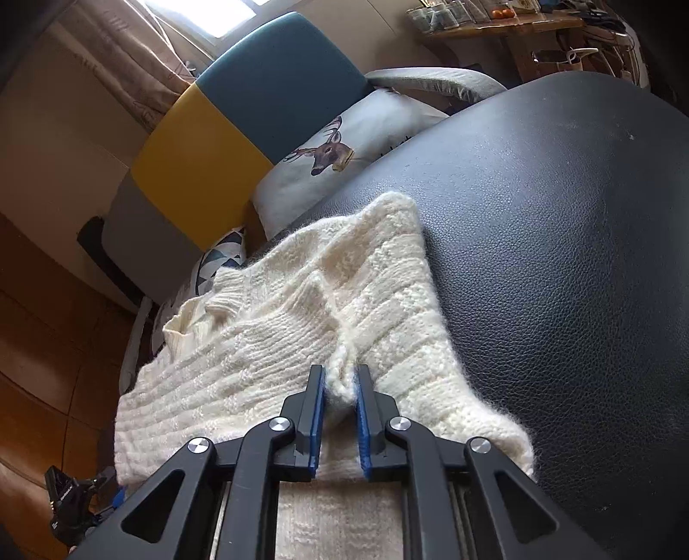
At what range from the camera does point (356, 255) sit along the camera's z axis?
15.1cm

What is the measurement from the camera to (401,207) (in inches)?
5.56

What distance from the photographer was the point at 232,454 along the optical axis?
0.065 meters

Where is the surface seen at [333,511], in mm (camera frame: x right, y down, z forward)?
(-3, 98, 95)

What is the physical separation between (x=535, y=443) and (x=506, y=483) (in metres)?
0.044

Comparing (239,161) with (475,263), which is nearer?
(475,263)

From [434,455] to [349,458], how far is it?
0.050 meters

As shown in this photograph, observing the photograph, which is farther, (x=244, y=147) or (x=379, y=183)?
(x=244, y=147)

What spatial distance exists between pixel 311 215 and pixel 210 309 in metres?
0.141

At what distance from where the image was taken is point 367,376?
10.6 centimetres

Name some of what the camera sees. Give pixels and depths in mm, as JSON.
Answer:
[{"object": "cream knit sweater", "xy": [302, 328], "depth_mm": 151}, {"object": "deer cushion", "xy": [336, 151], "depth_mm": 512}, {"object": "black leather seat", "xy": [560, 259], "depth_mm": 100}]

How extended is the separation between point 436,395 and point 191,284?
2.469ft

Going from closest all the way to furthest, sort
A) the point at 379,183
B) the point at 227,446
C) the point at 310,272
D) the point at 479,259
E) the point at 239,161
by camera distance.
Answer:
the point at 227,446
the point at 479,259
the point at 310,272
the point at 379,183
the point at 239,161

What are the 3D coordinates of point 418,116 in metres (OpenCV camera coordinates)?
(0.171, -0.394, 0.447)

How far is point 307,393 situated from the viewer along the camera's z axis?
0.324ft

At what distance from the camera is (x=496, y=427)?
75 mm

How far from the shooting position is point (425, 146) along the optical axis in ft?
0.706

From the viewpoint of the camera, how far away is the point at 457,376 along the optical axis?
96 millimetres
